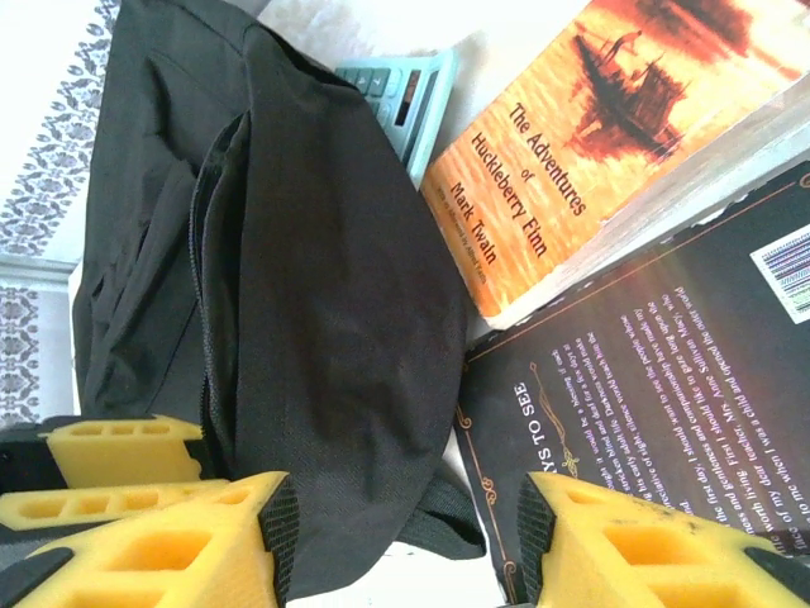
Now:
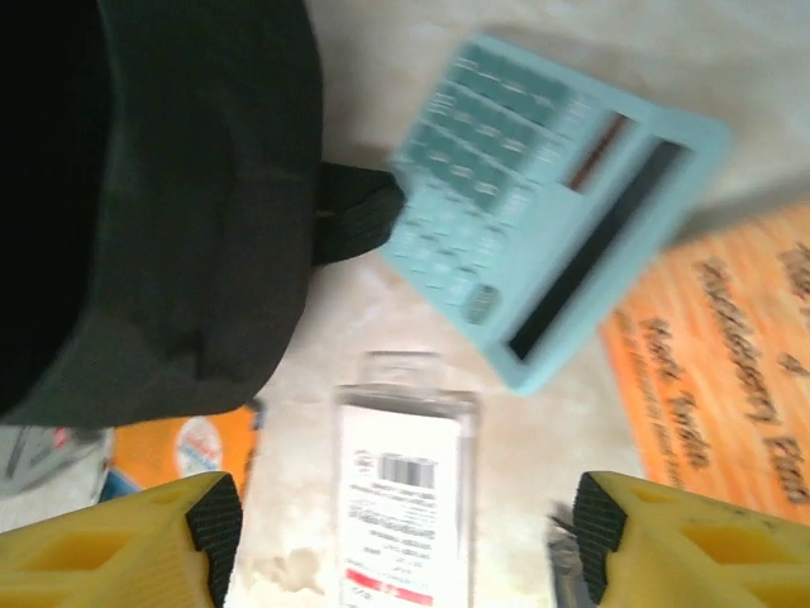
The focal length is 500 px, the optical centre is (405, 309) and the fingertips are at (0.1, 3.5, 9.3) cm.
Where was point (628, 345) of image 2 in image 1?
[447, 207]
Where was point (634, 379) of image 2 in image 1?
[454, 225]
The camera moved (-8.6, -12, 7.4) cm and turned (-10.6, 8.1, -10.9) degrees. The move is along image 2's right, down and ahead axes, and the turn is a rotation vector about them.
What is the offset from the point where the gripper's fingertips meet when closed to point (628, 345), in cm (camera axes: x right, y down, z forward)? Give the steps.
Same point in image 1: (447, 207)
Lens distortion: small
With the camera's turn undone = (447, 207) rotated by (10.6, -8.1, 10.9) degrees = (405, 111)
Shift in y = 111 - 345 = -234 px
Pixels from centre = 111 - 309 = -198 px
Depth = (focal length * move down - pixels from centre * move ahead) / shift = (500 * (-12) - (-198) * 7.4) / (-234) = (-6000 - (-1465.2)) / (-234) = -4534.8 / (-234) = 19.4 cm
Right of the camera = (x - centre x) * depth / focal length = (628 - 405) * 19.4 / 500 = 8.7 cm
Down from the camera = (y - centre y) * depth / focal length = (345 - 309) * 19.4 / 500 = 1.4 cm
From the fingertips = (right, down, depth) - fingertips = (8.7, 1.4, 19.4) - (0.1, 3.5, 9.3) = (8.6, -2.1, 10.1) cm
Between the fingers? no
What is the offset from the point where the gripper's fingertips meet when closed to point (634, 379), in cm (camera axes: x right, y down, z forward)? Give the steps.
Same point in image 1: (454, 225)
Lens distortion: small
With the camera's turn undone = (454, 225) rotated by (10.6, -8.1, 10.9) degrees = (409, 132)
Shift in y = 132 - 379 = -247 px
Pixels from centre = 132 - 309 = -177 px
Depth = (focal length * move down - pixels from centre * move ahead) / shift = (500 * (-12) - (-177) * 7.4) / (-247) = (-6000 - (-1309.8)) / (-247) = -4690.2 / (-247) = 19.0 cm
Right of the camera = (x - centre x) * depth / focal length = (634 - 405) * 19.0 / 500 = 8.7 cm
Down from the camera = (y - centre y) * depth / focal length = (379 - 309) * 19.0 / 500 = 2.7 cm
From the fingertips = (right, down, depth) - fingertips = (8.7, 2.7, 19.0) - (0.1, 3.5, 9.3) = (8.6, -0.8, 9.7) cm
Between the fingers? no
